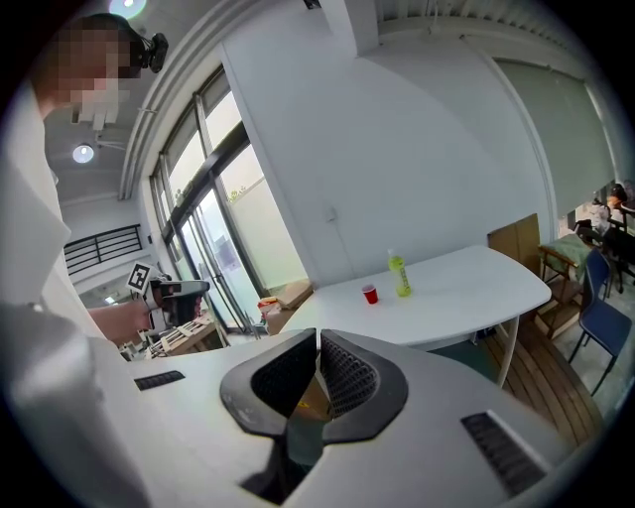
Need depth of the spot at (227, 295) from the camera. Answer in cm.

208.9 cm or so.

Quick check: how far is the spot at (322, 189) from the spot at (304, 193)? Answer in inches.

The distance is about 5.8 in.

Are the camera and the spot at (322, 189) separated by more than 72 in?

no

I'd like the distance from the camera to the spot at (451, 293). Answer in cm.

Maybe 44.8 cm.

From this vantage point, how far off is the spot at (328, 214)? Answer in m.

Looks like 1.040 m.

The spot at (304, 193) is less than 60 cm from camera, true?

no

